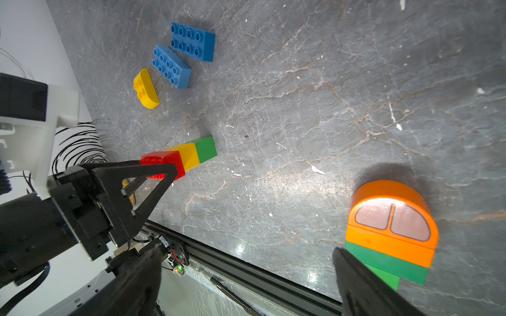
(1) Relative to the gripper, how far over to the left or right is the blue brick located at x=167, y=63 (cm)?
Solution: Left by 12.4 centimetres
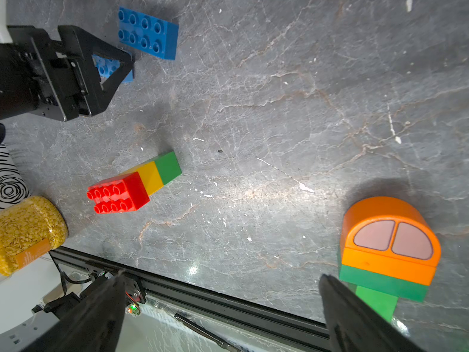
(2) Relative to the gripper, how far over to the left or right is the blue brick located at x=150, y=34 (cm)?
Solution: Left by 7.7 centimetres
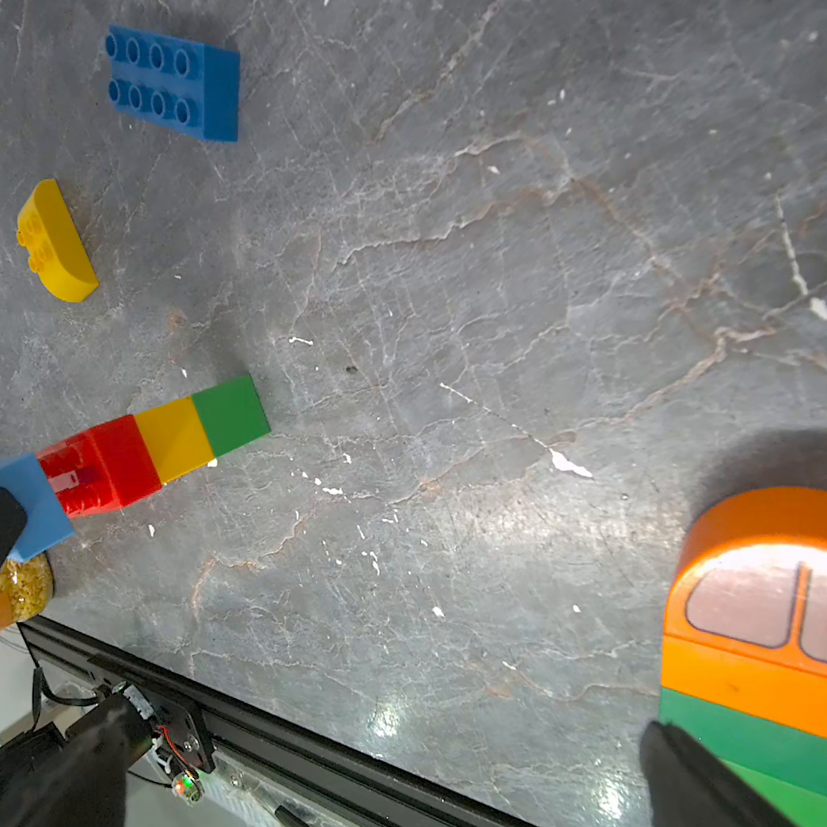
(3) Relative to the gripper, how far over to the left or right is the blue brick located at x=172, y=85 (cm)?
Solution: Left by 9.3 centimetres
